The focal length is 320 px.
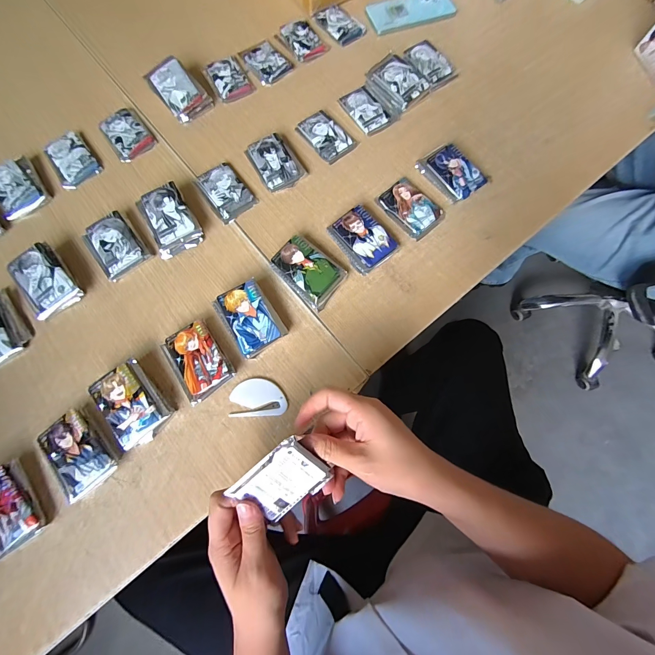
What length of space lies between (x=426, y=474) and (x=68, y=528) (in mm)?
397

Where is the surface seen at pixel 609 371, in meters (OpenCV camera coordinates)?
(0.958, 0.149, 1.076)

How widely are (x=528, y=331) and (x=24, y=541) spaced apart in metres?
1.374

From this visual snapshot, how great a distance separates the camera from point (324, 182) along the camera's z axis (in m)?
0.497

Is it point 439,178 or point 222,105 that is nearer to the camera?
point 439,178

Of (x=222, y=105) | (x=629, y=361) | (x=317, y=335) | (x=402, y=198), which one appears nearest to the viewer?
(x=317, y=335)

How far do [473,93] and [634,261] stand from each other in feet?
1.638

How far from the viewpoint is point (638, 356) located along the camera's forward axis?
1.103 meters

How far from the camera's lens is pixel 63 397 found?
0.403 metres

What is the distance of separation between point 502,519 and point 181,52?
852 mm

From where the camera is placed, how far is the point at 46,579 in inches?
13.33

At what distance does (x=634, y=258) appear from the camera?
0.671m

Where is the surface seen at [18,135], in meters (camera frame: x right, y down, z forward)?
(-0.518, -0.322, 0.532)

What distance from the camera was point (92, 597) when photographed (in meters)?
0.337

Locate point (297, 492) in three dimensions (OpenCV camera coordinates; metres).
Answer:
(-0.029, 0.162, 0.310)

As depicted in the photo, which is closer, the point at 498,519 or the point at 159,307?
the point at 498,519

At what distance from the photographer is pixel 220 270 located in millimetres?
456

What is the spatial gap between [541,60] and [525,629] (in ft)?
2.598

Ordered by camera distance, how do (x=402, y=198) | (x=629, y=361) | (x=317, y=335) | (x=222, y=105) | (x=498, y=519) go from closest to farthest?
(x=498, y=519)
(x=317, y=335)
(x=402, y=198)
(x=222, y=105)
(x=629, y=361)

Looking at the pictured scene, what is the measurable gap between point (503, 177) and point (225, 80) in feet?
1.610

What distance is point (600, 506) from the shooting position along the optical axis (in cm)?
105.7

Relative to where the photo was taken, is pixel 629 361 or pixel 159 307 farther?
pixel 629 361

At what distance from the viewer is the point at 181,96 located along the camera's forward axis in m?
0.507
